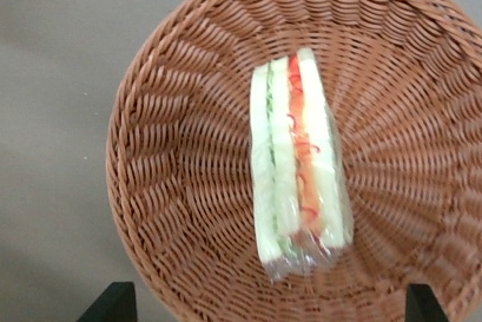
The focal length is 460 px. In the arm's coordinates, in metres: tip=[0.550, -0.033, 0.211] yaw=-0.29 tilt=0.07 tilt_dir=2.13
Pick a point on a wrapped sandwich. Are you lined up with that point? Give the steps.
Wrapped sandwich: at (296, 164)
Spot straight below the gripper: (292, 224)
Gap right in the image: about 0.001 m
Gap up in the image: about 0.029 m
Image right, in the arm's axes = (cos(yaw), sin(yaw)) = (cos(-0.29), sin(-0.29)) = (0.958, -0.286)
Image up, in the arm's axes = (-sin(yaw), cos(yaw)) = (0.286, 0.958)
Move = gap right * image right + gap up * image up = 0.001 * (0.958, -0.286) + 0.029 * (0.286, 0.958) = (0.009, 0.027) m
Target = tip + move = (0.550, -0.033) + (0.009, 0.027) = (0.559, -0.006) m
Length of the move = sqrt(0.009^2 + 0.027^2) = 0.028 m
Lined up (within 0.02 m)? 0.028 >= 0.02, so no
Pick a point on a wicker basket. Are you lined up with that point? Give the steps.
Wicker basket: at (447, 91)
Spot straight below the gripper: (292, 224)
Gap right in the image: about 0.107 m
Gap up in the image: about 0.068 m
Image right, in the arm's axes = (cos(yaw), sin(yaw)) = (cos(-0.29), sin(-0.29)) = (0.958, -0.286)
Image up, in the arm's axes = (-sin(yaw), cos(yaw)) = (0.286, 0.958)
Move = gap right * image right + gap up * image up = 0.107 * (0.958, -0.286) + 0.068 * (0.286, 0.958) = (0.122, 0.035) m
Target = tip + move = (0.550, -0.033) + (0.122, 0.035) = (0.672, 0.002) m
Length of the move = sqrt(0.122^2 + 0.035^2) = 0.127 m
Lined up (within 0.02 m)? 0.127 >= 0.02, so no
